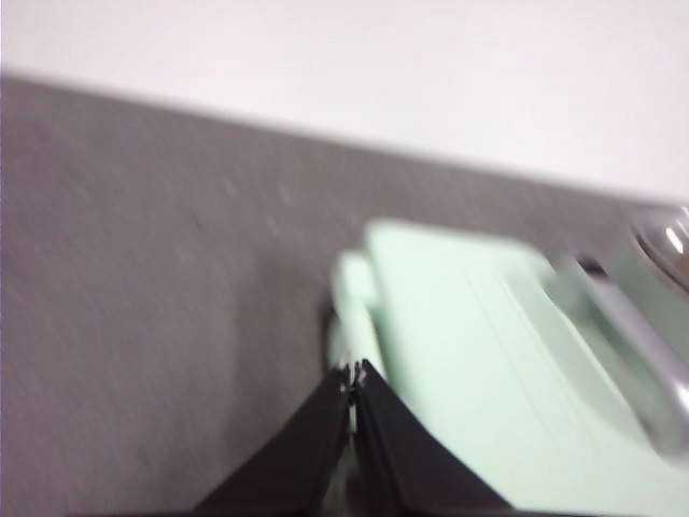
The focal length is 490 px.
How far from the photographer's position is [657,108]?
79.9 cm

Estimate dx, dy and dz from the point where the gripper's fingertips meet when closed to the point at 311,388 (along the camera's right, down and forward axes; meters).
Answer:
(-0.031, 0.064, 0.232)

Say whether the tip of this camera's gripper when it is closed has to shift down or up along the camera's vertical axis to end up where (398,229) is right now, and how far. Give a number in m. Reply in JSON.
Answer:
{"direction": "up", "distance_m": 0.053}

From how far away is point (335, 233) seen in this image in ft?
1.757

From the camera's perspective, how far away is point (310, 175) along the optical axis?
633 mm

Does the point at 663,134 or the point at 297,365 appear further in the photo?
the point at 663,134

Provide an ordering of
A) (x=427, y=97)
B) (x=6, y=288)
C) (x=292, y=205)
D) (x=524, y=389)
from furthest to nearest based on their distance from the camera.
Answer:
1. (x=427, y=97)
2. (x=292, y=205)
3. (x=6, y=288)
4. (x=524, y=389)

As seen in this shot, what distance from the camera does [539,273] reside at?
1.281ft

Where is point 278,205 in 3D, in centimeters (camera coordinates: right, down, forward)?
(-8.4, -6.1, 55.2)

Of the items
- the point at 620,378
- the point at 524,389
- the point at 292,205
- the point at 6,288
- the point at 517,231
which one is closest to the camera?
the point at 524,389

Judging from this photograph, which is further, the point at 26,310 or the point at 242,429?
the point at 26,310

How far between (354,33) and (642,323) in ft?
1.720

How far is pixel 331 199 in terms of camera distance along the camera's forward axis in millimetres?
595

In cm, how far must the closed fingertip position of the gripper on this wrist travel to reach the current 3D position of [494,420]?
16.0

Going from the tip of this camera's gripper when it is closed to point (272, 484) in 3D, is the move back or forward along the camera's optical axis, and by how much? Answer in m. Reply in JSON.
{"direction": "back", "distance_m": 0.051}

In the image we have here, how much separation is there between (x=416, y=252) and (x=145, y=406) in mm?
214

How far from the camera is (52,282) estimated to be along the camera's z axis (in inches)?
14.73

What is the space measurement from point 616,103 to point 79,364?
0.817 m

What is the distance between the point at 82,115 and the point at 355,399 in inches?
24.85

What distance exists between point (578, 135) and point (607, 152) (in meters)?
0.074

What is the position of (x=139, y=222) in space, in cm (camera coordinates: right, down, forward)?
(-20.1, -3.4, 46.2)

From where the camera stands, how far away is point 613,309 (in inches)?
11.99

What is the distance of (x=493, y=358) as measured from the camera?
0.965 feet

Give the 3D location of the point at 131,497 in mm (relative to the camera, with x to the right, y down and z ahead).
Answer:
(-119, 129, 266)

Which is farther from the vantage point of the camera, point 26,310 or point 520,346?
point 26,310

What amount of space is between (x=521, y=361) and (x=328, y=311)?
17.9cm

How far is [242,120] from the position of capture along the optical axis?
27.86 inches
